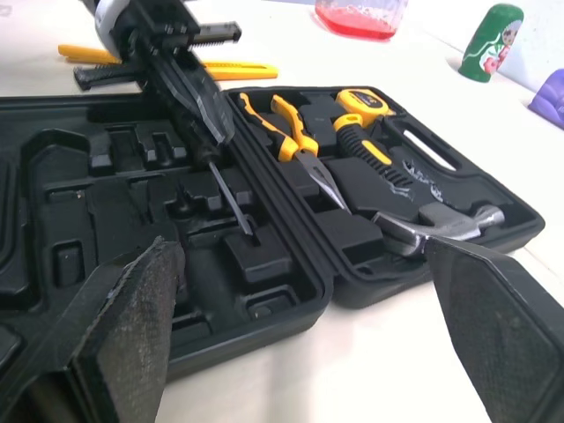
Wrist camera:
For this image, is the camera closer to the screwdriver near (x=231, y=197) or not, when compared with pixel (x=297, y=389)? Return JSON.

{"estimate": false}

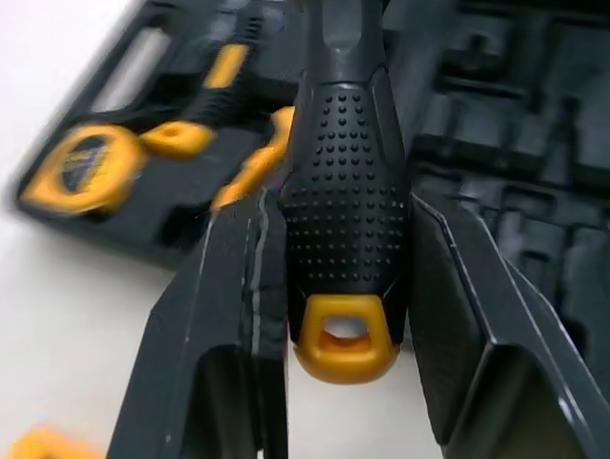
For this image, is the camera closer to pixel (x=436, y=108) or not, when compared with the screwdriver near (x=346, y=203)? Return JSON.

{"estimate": false}

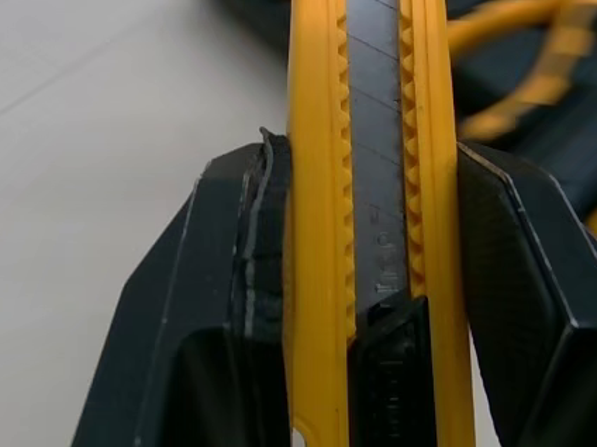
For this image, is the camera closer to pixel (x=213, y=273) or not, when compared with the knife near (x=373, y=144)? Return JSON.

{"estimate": true}

